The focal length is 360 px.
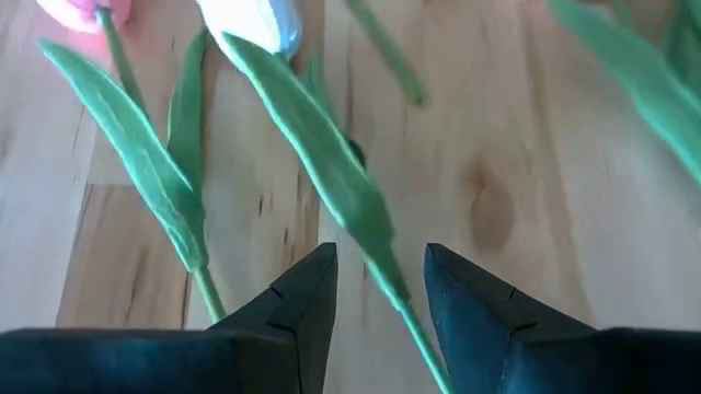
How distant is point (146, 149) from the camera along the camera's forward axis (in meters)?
0.118

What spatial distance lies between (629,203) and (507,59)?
0.076 m

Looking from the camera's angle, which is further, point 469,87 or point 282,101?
point 469,87

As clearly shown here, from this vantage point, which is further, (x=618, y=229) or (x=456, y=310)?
(x=618, y=229)

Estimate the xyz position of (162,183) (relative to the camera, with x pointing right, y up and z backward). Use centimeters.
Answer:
(-6.3, 0.6, -11.7)

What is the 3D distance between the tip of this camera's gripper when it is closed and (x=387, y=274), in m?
0.006

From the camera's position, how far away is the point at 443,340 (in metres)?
0.090

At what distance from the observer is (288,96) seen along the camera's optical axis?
0.110 meters

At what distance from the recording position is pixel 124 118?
119 mm

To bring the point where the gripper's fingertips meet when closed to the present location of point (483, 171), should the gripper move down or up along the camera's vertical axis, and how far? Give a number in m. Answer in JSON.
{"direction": "up", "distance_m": 0.030}

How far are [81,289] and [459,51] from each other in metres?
0.171

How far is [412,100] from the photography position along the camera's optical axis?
145 millimetres

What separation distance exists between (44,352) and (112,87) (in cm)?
11.4

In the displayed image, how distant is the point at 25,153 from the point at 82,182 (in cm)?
2.5

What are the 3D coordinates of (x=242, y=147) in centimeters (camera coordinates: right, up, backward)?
(-4.2, 2.0, -13.6)

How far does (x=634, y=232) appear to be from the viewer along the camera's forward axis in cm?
13.4

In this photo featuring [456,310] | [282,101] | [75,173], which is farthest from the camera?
[75,173]

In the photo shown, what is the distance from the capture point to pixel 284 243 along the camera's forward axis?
0.127m

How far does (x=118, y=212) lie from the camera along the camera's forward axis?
5.01 inches

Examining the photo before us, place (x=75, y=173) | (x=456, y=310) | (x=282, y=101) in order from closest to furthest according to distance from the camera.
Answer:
(x=456, y=310) → (x=282, y=101) → (x=75, y=173)

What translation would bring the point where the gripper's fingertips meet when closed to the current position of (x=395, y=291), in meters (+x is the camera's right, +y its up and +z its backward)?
(0.004, -0.011, -0.005)

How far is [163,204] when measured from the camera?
0.117 m

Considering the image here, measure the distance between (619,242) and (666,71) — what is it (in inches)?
2.67

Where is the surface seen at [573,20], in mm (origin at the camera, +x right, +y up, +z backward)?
(92, 75, -146)

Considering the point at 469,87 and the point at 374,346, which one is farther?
the point at 469,87

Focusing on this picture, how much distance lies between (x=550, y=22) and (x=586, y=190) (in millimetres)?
79

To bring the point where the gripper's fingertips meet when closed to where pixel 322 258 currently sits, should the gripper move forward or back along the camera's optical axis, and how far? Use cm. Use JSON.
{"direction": "back", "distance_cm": 1.9}
